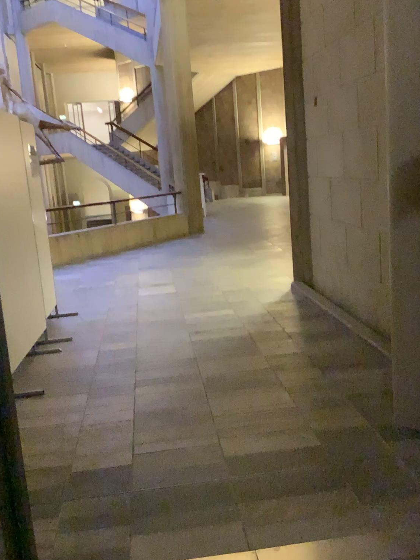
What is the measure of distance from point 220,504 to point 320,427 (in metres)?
0.85

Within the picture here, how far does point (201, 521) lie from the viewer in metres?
2.43

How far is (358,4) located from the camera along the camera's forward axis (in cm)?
450

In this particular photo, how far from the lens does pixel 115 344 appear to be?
16.2ft

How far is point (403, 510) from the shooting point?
7.88ft

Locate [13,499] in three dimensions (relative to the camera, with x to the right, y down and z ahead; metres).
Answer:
(-0.66, 0.73, 1.99)

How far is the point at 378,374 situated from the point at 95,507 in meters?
2.03

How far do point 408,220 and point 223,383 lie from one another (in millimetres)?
1669

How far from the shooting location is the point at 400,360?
3.07 metres

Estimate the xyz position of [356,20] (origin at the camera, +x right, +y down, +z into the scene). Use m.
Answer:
(1.15, -2.04, 4.57)

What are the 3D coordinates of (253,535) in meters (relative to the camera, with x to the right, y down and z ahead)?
(0.17, 0.99, 2.32)

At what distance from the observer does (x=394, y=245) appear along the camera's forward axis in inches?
114

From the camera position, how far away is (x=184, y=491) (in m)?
2.66

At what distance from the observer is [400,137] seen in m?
2.84

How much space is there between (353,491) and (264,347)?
6.70ft

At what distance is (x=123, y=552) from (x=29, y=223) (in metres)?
2.88

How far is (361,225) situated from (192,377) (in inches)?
72.3

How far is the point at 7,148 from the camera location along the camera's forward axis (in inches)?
168
